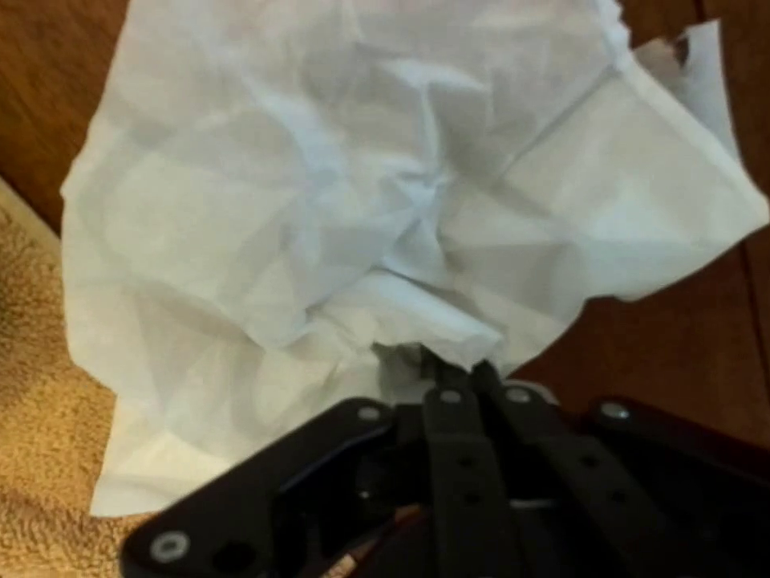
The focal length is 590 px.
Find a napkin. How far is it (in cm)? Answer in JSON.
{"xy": [312, 216], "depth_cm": 13.1}
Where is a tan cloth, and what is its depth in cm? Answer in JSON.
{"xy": [20, 378], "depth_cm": 15.9}
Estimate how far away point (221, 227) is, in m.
0.13
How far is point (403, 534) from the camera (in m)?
0.09
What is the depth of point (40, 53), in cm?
12.8
